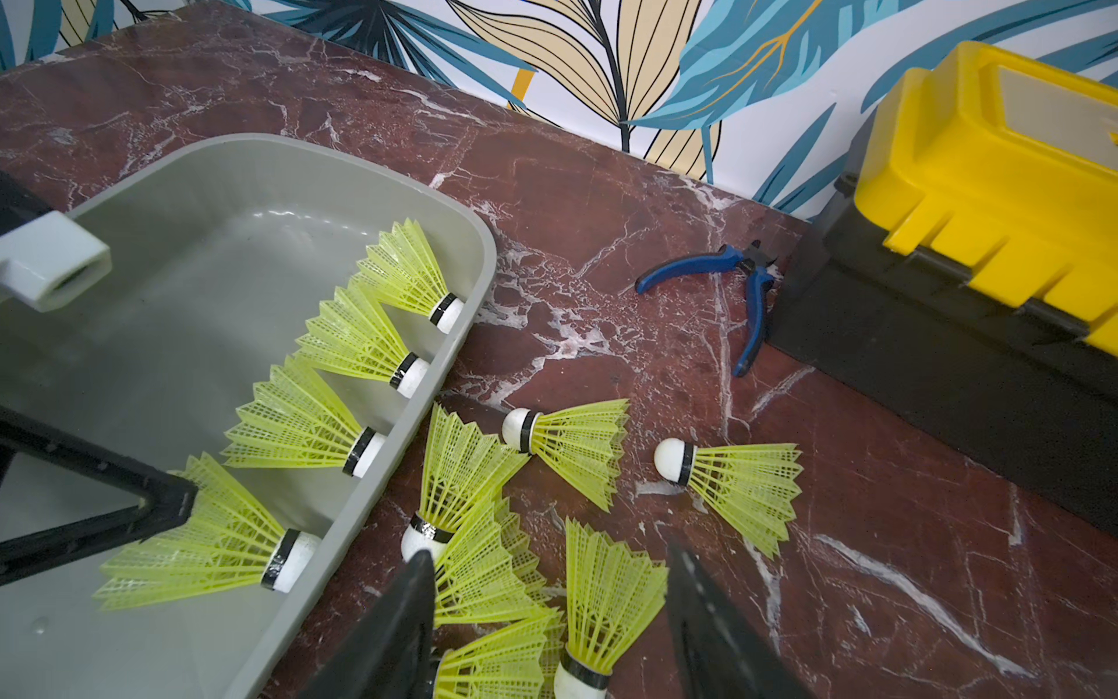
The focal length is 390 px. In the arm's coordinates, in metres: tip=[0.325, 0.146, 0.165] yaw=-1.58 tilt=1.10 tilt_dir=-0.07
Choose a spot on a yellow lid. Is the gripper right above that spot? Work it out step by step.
Yellow lid: at (987, 180)
Going straight down, the gripper lands at: (520, 608)
Offset right in the picture ≈ 0.214 m
Offset up in the picture ≈ 0.164 m
Picture right, in the arm's axes = (cos(yaw), sin(yaw)) = (cos(-1.58), sin(-1.58)) = (-0.009, -1.000)
Picture up, in the arm's axes = (-sin(yaw), cos(yaw)) = (1.000, -0.009)
Move = offset right · picture right + offset up · picture up = 0.214 · (-0.009, -1.000) + 0.164 · (1.000, -0.009) = (0.162, -0.215) m
New position = tip + move = (0.325, 0.146) + (0.162, -0.215) = (0.487, -0.069) m
Length of the move = √(0.162² + (-0.215)²) = 0.269 m
Lined up (within 0.02 m)? 0.269 ≥ 0.02, so no
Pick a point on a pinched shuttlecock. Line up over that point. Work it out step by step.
Pinched shuttlecock: at (230, 549)
Going straight down, the gripper lands at: (520, 608)
Offset right in the picture ≈ -0.139 m
Offset up in the picture ≈ 0.021 m
Picture right, in the arm's axes = (cos(yaw), sin(yaw)) = (cos(-1.58), sin(-1.58)) = (-0.009, -1.000)
Picture up, in the arm's axes = (-sin(yaw), cos(yaw)) = (1.000, -0.009)
Move = offset right · picture right + offset up · picture up = -0.139 · (-0.009, -1.000) + 0.021 · (1.000, -0.009) = (0.022, 0.139) m
New position = tip + move = (0.325, 0.146) + (0.022, 0.139) = (0.347, 0.285) m
Length of the move = √(0.022² + 0.139²) = 0.141 m
Lined up to begin with (within 0.02 m)? 0.141 ≥ 0.02, so no
